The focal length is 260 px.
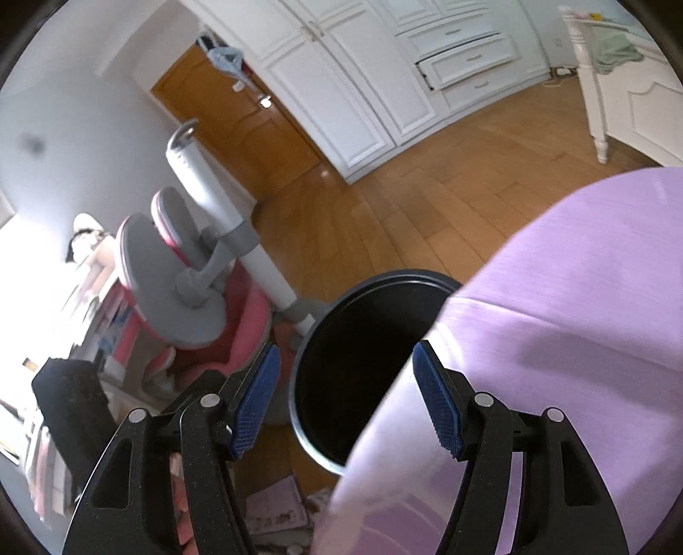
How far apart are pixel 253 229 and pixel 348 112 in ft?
4.342

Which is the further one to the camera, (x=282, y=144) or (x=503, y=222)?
(x=282, y=144)

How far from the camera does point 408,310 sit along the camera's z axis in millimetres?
408

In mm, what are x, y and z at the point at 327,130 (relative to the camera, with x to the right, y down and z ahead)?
(-99, -1017, 1532)

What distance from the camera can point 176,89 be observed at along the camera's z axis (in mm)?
1898

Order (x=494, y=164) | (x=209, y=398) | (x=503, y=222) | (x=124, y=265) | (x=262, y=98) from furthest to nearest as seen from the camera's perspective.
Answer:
(x=262, y=98) → (x=494, y=164) → (x=503, y=222) → (x=124, y=265) → (x=209, y=398)

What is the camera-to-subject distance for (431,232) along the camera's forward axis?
3.386 feet

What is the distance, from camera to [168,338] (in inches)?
20.87

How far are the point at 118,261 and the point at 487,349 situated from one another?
0.641 metres

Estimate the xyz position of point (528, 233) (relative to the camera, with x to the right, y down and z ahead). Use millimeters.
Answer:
(139, -38, 160)

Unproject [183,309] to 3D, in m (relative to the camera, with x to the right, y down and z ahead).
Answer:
(-0.390, 0.060, 0.566)

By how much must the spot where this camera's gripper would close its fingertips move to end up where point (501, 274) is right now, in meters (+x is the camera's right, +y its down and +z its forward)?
(0.106, -0.044, 0.027)

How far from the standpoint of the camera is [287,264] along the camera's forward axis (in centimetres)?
163.9

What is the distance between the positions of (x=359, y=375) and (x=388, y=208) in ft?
3.502

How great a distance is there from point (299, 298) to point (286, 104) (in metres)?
1.345

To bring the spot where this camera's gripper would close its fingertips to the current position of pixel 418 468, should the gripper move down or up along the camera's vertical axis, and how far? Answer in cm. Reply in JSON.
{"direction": "down", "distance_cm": 6.2}

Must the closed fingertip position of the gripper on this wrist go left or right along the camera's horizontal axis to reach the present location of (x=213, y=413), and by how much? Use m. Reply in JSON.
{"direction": "left", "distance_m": 0.040}

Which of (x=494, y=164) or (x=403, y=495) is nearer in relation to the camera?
(x=403, y=495)

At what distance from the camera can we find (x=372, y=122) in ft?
4.990

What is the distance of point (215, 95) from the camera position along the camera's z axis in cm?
209.1

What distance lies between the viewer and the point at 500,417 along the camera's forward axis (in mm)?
62

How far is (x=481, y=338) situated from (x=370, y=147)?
1.794 m

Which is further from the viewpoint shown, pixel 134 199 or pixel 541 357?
pixel 134 199

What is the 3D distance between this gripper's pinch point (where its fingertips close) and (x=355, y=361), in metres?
0.321

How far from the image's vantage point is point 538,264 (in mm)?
141

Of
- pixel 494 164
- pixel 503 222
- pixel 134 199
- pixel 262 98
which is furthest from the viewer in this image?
pixel 262 98

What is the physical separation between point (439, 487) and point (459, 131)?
1.891 m
